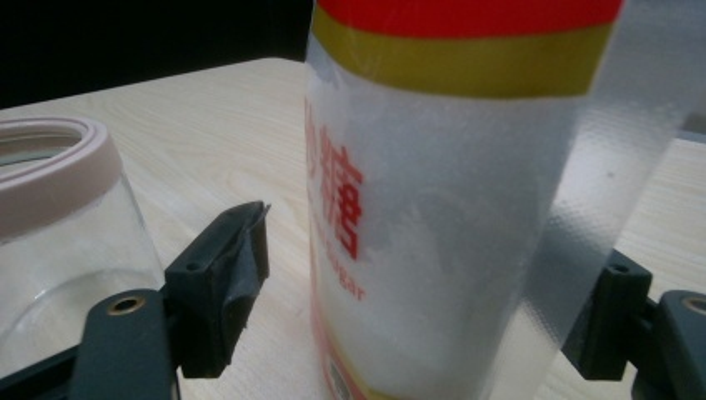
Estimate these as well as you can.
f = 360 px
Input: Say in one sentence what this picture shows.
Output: A gripper with dark fingers is positioned around a bag of sugar on a light wooden-looking table, with an open clear jar at the left.
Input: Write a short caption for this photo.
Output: A bag of sugar between gripper fingers, beside an open clear jar.
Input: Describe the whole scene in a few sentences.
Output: A clear plastic bag of white sugar, with red and gold bands and red lettering, stands on a pale wood-grain table between two dark gripper fingers. To the left is an open, clear container with a pale pink rim. The background beyond the table's far edge is mostly dark.
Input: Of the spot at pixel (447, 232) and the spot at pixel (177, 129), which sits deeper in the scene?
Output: The spot at pixel (177, 129), it's more distant.
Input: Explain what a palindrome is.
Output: A palindrome is a word or phrase that reads the same forwards and backwards, such as "level".
